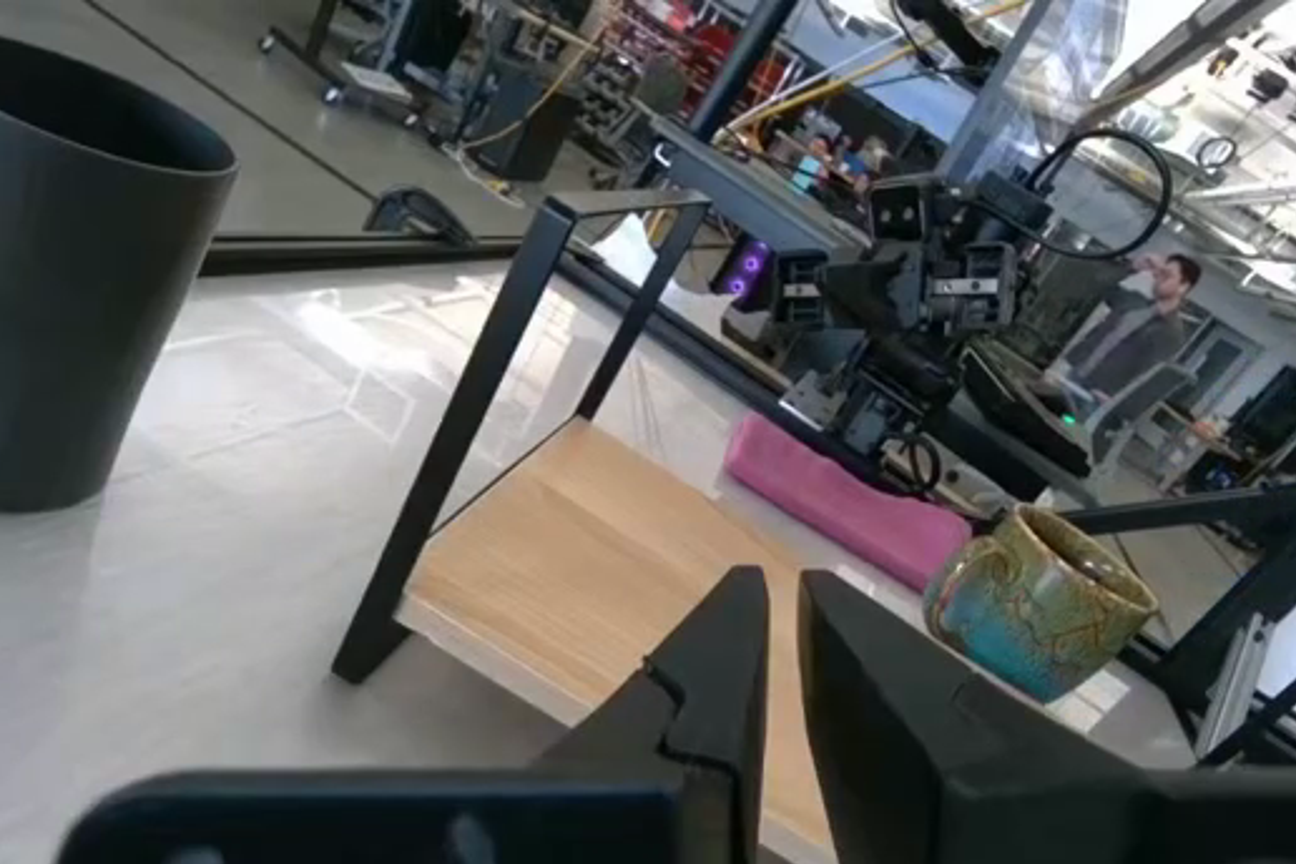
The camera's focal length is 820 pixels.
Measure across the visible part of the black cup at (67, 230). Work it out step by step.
True size ≈ 14.4 cm
Edges: (67, 59), (67, 503)
Size in the image = 503 − 59 = 444 px
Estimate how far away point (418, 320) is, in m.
0.504
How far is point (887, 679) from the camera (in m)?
0.072
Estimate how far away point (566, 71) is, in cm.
344.2
